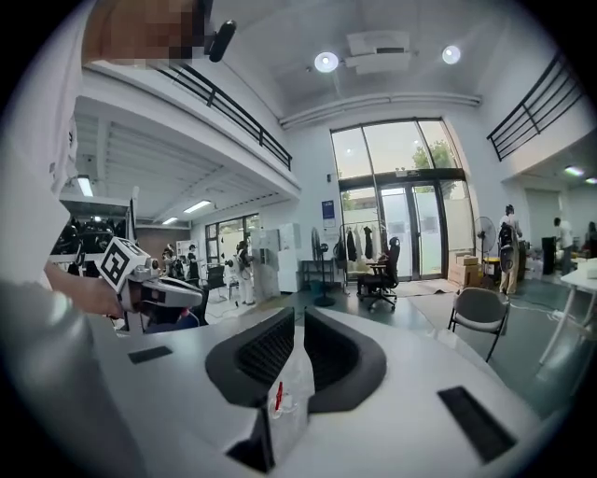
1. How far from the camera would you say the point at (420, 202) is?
2.82 meters
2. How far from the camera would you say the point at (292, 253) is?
3.27 meters
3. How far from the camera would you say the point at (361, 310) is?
2.07 meters
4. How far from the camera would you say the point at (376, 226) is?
3.11 meters
